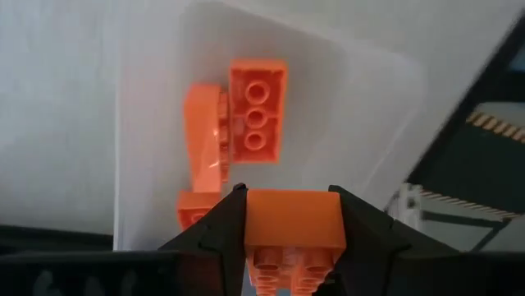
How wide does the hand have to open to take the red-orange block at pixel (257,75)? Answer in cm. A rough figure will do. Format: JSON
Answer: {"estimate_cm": 3}
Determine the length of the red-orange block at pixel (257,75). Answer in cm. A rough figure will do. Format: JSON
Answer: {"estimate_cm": 6}
